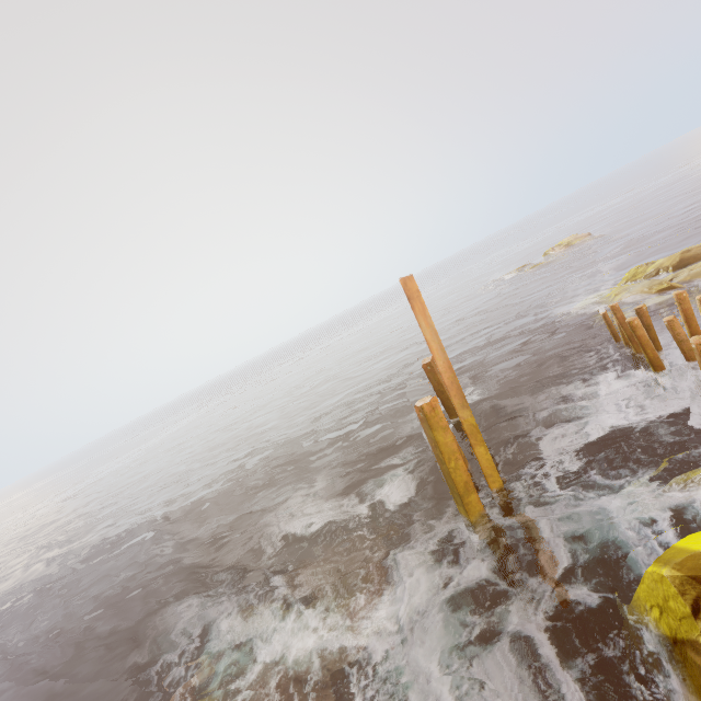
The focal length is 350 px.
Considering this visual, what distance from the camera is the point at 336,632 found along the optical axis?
22.3 feet

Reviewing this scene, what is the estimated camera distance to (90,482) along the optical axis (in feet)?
188

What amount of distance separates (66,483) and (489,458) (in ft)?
334

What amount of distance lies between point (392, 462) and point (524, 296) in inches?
895

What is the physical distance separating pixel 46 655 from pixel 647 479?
64.3 ft

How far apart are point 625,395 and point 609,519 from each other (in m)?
4.95

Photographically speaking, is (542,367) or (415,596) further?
(542,367)

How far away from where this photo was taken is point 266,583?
9.73m

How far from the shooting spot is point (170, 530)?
18.2 metres

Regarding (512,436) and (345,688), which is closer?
(345,688)

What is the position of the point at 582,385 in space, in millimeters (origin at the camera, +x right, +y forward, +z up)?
(7942, 12016, -1183)

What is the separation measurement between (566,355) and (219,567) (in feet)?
51.9

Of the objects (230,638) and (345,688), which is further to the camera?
(230,638)

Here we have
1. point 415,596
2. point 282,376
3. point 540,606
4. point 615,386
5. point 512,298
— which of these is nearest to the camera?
point 540,606

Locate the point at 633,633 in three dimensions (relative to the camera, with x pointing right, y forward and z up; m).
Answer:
(3.61, 4.47, -3.61)

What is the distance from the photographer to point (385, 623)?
640 centimetres

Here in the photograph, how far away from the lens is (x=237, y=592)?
10539 millimetres

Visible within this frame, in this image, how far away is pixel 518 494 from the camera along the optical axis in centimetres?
869

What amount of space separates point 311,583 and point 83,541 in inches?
985

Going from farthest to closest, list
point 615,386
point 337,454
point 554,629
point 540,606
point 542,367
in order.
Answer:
point 337,454 → point 542,367 → point 615,386 → point 540,606 → point 554,629

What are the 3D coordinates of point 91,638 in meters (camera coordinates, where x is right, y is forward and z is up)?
(-8.96, 12.12, -9.94)

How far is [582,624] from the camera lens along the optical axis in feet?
17.9

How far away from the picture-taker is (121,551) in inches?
745
